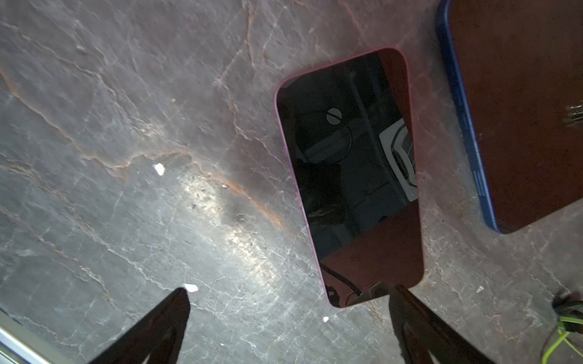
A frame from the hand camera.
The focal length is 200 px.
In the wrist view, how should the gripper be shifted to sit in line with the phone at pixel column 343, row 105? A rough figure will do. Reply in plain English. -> Needs 29 millimetres right and 72 millimetres up to point at the phone at pixel column 343, row 105.
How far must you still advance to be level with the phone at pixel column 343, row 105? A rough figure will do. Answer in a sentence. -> That'd be 52 millimetres.
